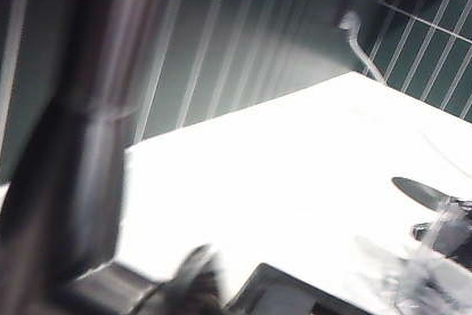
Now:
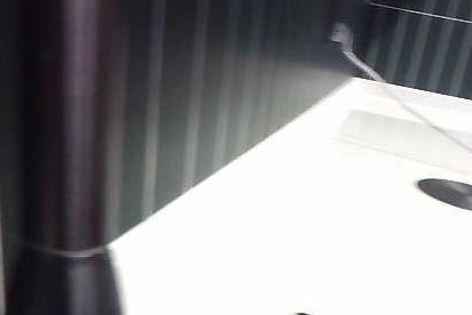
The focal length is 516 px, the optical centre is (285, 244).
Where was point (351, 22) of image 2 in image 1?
[361, 14]
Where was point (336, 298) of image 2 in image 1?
[300, 258]
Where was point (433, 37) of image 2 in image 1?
[436, 48]
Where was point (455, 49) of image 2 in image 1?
[453, 65]
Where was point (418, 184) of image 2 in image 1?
[393, 180]
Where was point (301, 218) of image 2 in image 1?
[279, 184]
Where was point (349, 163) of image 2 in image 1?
[333, 148]
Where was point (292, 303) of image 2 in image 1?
[258, 253]
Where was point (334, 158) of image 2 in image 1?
[320, 139]
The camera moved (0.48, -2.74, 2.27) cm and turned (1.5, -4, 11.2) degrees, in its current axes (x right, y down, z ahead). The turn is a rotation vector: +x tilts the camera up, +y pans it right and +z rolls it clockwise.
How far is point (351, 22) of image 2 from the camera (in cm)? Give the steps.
Match in image 1: (361, 14)
Lens distortion: small
Corrected for the turn = (361, 14) rotated by (-1.5, 4, -11.2) degrees = (352, 14)
Shift in y = 14 - 22 = -8 px, too small to triangulate
Depth by eye ≈ 130.3 cm
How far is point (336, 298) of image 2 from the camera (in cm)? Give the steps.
Match in image 1: (300, 258)
Lens distortion: small
Corrected for the turn = (300, 258) rotated by (-1.5, 4, -11.2) degrees = (340, 265)
Shift in y = 265 - 298 = -33 px
Pixels from centre = 265 - 244 = 21 px
Depth = (focal length * move down - pixels from centre * move ahead) / shift = (516 * (-2.74) - 21 * 2.27) / (-33) = (-1413.84 - 47.67) / (-33) = -1461.51 / (-33) = 44.3 cm
